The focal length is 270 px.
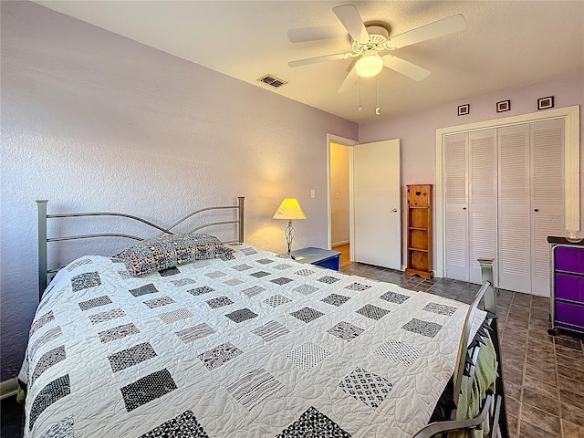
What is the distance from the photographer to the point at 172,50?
7.56ft

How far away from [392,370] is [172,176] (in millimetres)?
2253

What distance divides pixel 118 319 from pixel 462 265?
13.1ft

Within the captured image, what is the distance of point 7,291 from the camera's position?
1700mm

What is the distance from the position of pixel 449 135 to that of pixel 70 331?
4316 millimetres

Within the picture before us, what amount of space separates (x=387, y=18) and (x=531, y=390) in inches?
101

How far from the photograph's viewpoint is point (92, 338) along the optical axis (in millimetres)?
1013

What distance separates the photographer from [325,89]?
3.11 meters

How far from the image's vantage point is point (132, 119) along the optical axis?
2.17m

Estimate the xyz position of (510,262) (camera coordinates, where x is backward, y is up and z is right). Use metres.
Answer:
(-3.33, -0.53, 2.67)

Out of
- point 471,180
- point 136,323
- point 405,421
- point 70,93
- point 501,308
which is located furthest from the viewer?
point 471,180

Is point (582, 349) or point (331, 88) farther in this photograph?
point (331, 88)

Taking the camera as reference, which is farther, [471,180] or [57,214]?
[471,180]

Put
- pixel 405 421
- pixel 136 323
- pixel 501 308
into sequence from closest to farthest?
1. pixel 405 421
2. pixel 136 323
3. pixel 501 308

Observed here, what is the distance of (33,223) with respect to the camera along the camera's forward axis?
5.80 feet

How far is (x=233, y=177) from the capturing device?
288 centimetres

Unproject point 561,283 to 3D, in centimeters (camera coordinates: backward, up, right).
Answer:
(-231, -55, 229)

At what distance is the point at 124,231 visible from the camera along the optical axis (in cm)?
215

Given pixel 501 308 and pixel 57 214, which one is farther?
pixel 501 308

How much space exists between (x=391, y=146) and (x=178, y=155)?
3122 mm

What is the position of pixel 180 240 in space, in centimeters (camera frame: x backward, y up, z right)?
(-207, -16, -85)

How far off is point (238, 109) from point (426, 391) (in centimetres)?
285

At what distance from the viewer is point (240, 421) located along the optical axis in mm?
649
